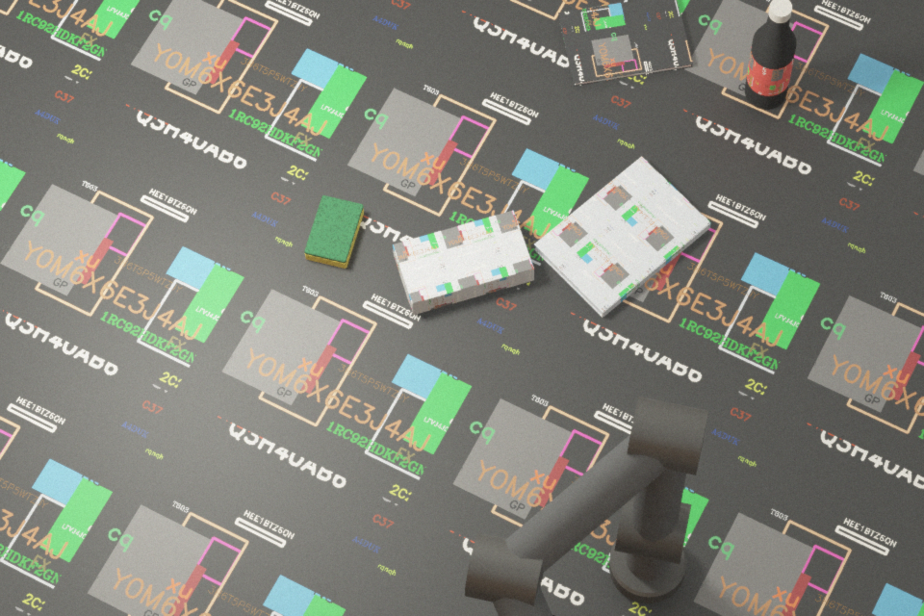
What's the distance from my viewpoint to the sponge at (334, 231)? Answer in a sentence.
Judging by eye, the sponge at (334, 231) is 3.61 m from the camera.

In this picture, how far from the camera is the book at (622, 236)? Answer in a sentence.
Relative to the camera, the book at (622, 236) sits at a depth of 3.61 m.

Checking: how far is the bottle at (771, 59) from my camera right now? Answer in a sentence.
The distance from the camera to the bottle at (771, 59) comes out to 3.58 m.

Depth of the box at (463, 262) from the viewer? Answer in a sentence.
The camera sees the box at (463, 262) at a depth of 3.58 m.

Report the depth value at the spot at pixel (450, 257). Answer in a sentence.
The spot at pixel (450, 257) sits 3.58 m from the camera.

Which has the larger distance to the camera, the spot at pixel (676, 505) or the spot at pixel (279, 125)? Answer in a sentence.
From the camera's viewpoint, the farther of the spot at pixel (676, 505) and the spot at pixel (279, 125) is the spot at pixel (279, 125).

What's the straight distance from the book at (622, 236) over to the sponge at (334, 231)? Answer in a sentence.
Going straight from the book at (622, 236) to the sponge at (334, 231) covers 0.40 m.

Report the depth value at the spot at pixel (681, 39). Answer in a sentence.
Judging by eye, the spot at pixel (681, 39) is 3.75 m from the camera.

